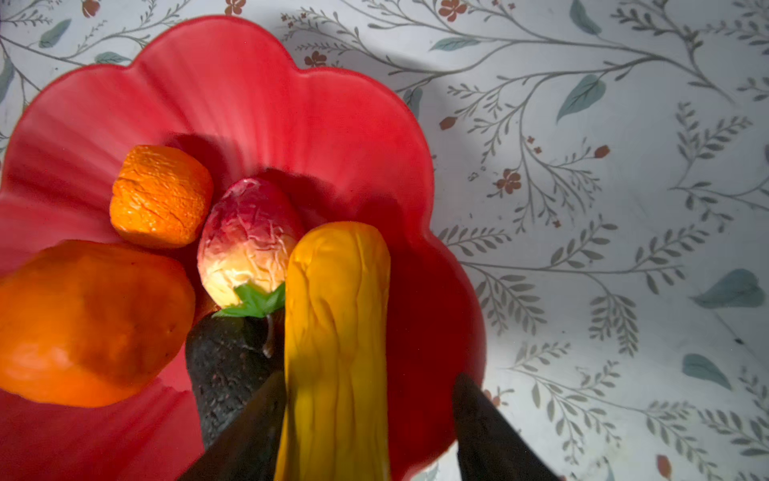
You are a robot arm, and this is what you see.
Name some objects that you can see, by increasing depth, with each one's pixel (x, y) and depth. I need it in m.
- orange toy fruit: [83, 323]; 0.107 m
- dark avocado: [227, 362]; 0.120 m
- orange toy fruit: [161, 199]; 0.132 m
- red flower-shaped bowl: [225, 92]; 0.141 m

